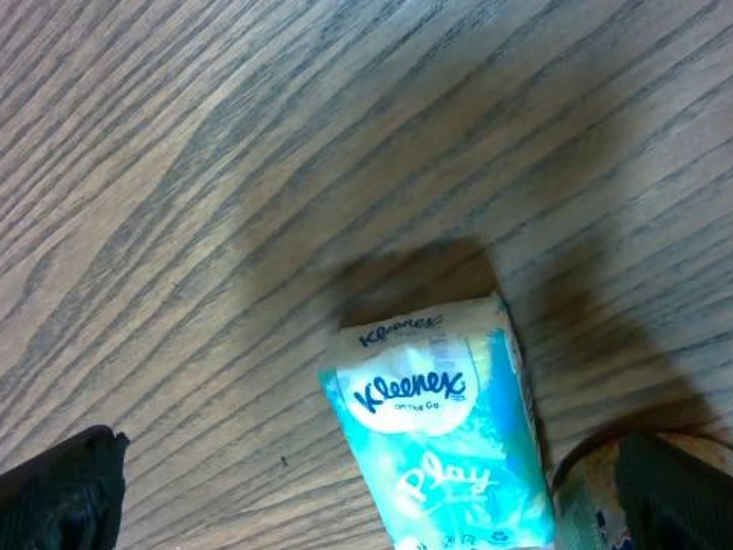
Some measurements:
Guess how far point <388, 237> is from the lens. 14.4 cm.
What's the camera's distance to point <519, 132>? 12.6 cm.
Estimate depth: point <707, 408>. 14.6 cm.
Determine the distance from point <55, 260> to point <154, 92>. 7.1 cm.
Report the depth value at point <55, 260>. 16.9 cm.
